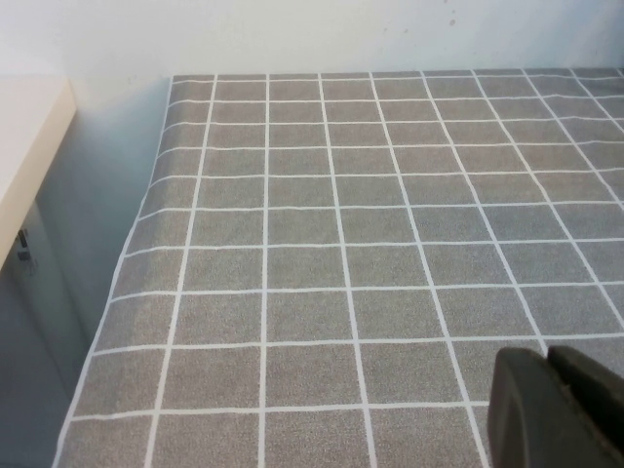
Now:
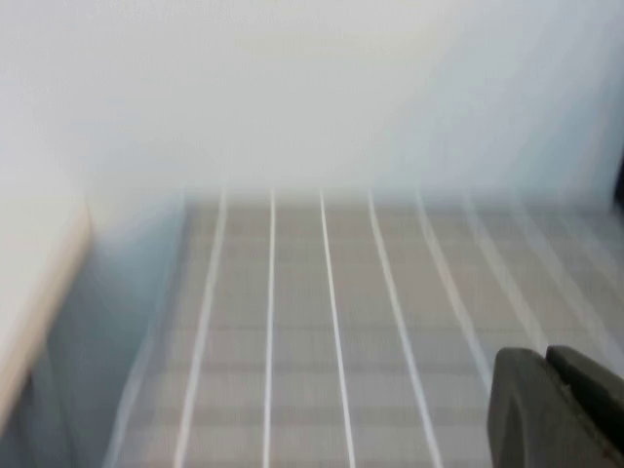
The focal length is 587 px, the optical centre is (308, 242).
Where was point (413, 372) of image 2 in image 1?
[416, 233]
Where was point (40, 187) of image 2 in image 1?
[15, 59]
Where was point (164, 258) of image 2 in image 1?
[155, 132]
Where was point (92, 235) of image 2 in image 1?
[77, 110]
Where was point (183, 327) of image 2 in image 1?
[178, 198]
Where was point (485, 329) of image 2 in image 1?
[490, 186]
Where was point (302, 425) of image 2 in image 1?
[304, 287]
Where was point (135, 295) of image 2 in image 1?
[129, 173]
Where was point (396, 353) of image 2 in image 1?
[398, 215]
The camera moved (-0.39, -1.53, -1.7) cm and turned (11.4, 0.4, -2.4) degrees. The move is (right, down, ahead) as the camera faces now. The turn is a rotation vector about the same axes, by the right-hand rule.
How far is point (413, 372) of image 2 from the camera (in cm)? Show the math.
Same point in image 1: (416, 233)
Lens distortion: small
With the camera's turn undone = (416, 233) rotated by (-11.4, -0.4, 2.4) degrees = (411, 355)
Parallax in y = 355 - 372 = -17 px
Pixels from centre = 355 - 242 = 113 px
Depth = (focal length * move down - pixels from centre * move ahead) / parallax = (587 * (-1.53) - 113 * (-1.7)) / (-17) = (-898.11 - (-192.1)) / (-17) = -706.01 / (-17) = 41.5 cm
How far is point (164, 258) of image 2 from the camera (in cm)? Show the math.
Same point in image 1: (155, 132)
Lens distortion: small
With the camera's turn undone = (155, 132) rotated by (-11.4, -0.4, 2.4) degrees = (156, 244)
Parallax in y = 244 - 258 = -14 px
Pixels from centre = 244 - 242 = 2 px
Depth = (focal length * move down - pixels from centre * move ahead) / parallax = (587 * (-1.53) - 2 * (-1.7)) / (-14) = (-898.11 - (-3.4)) / (-14) = -894.71 / (-14) = 63.9 cm
